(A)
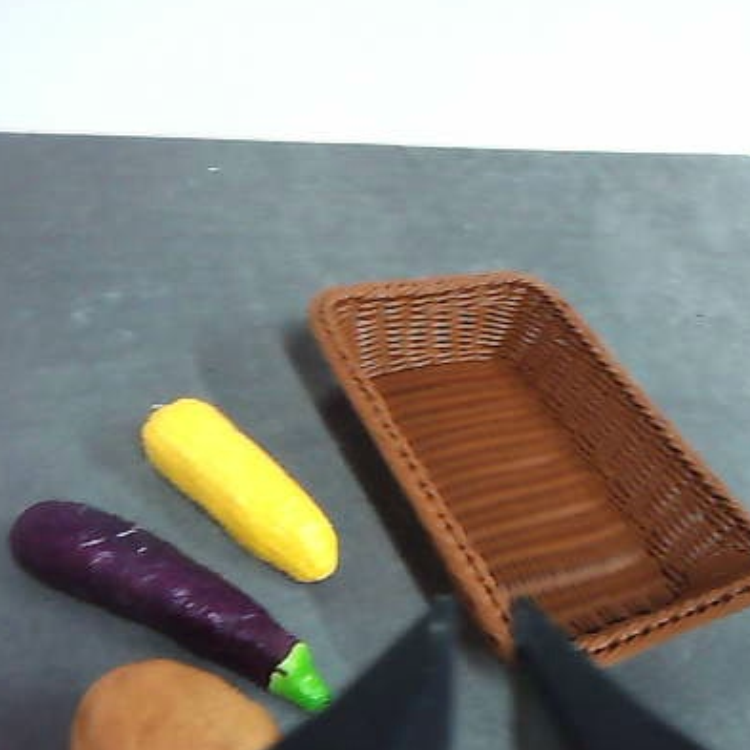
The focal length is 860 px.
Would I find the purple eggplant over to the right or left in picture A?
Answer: left
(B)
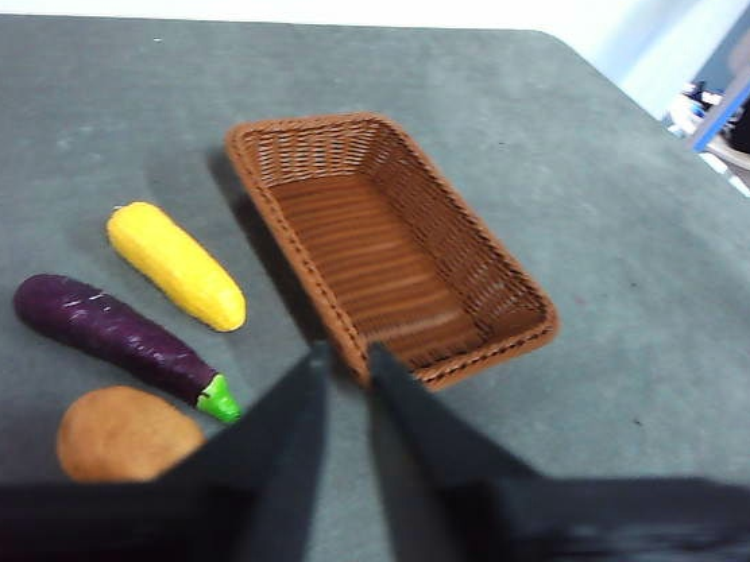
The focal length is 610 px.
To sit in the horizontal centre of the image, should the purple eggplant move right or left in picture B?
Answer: right
